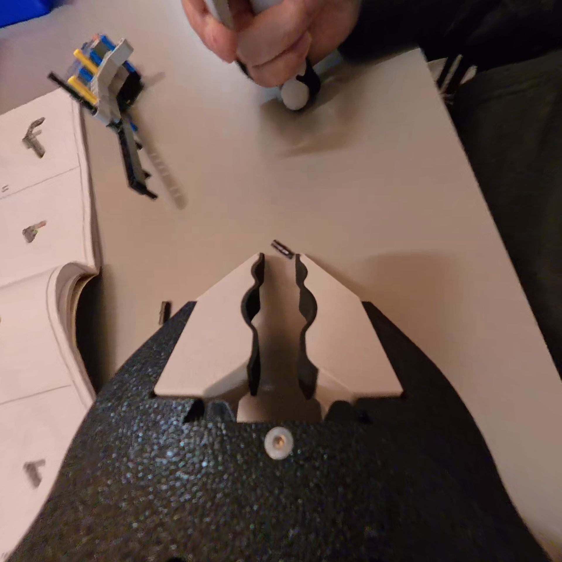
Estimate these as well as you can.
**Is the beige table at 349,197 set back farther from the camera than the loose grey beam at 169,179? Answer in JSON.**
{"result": false}

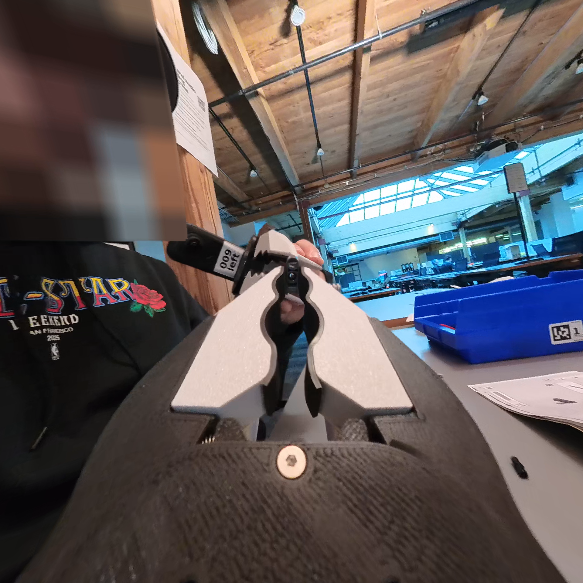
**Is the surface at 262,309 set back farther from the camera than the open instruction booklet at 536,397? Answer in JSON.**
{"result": false}

